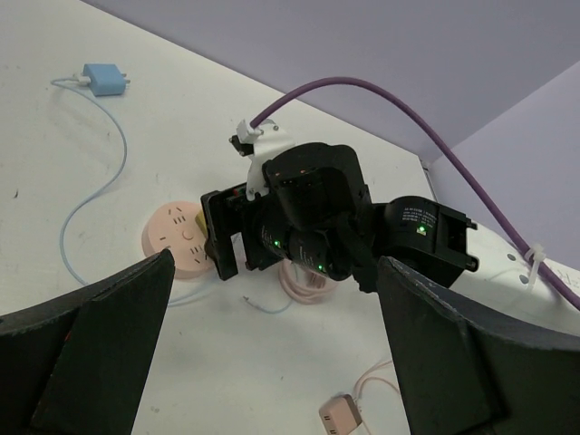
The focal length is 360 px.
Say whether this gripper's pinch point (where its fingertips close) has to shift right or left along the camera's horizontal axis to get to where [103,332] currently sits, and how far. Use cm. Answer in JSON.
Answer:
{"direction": "left", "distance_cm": 4.4}

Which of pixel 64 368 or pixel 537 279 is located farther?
pixel 537 279

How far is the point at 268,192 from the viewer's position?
0.375 m

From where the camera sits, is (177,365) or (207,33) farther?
(207,33)

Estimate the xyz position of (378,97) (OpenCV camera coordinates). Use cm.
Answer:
(21.2, -29.0, 83.7)

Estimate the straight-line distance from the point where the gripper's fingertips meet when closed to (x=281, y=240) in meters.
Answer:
0.194

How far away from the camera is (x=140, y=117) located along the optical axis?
54.0 centimetres

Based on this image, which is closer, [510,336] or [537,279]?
[510,336]

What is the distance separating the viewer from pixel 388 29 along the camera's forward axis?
2.252 ft

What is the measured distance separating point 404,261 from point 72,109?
47.8cm

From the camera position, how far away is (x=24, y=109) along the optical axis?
1.463 ft

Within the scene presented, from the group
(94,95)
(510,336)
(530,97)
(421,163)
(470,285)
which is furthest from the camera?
(421,163)

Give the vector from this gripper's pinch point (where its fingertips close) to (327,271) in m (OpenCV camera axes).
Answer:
(0.040, 0.027, 0.158)

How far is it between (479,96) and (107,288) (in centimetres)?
97.9

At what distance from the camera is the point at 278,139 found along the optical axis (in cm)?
35.8

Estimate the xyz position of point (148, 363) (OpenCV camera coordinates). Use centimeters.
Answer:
(-5.0, 5.1, 12.6)

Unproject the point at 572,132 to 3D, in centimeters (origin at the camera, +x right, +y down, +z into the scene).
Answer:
(63.8, -19.6, 78.8)

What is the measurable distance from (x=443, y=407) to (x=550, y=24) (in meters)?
0.909

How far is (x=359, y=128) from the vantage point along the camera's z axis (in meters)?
0.921

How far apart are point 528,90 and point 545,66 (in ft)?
0.223

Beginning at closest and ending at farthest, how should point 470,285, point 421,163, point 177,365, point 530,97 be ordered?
point 470,285 < point 177,365 < point 530,97 < point 421,163

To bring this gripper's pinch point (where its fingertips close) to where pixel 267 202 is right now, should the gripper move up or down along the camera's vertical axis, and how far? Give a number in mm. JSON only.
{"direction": "up", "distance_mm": 35}

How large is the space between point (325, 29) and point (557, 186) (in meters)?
0.620

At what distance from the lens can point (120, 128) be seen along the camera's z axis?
1.677ft

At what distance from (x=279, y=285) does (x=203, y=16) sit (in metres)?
0.493

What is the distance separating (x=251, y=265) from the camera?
391 millimetres

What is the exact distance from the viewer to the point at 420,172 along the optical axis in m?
0.999
